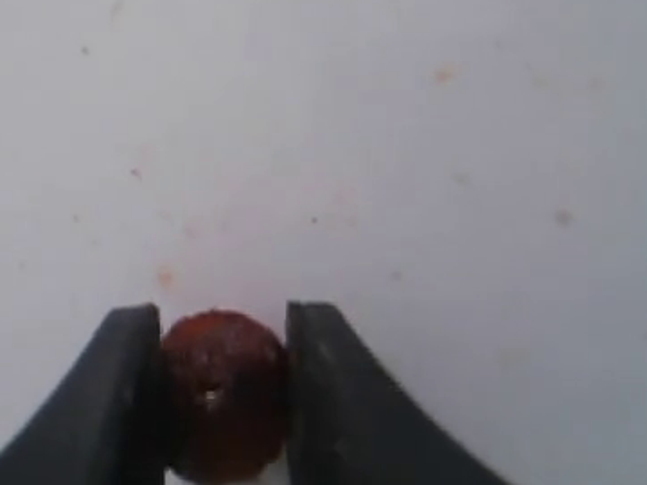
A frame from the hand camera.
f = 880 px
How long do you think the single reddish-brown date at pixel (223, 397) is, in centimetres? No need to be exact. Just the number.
2
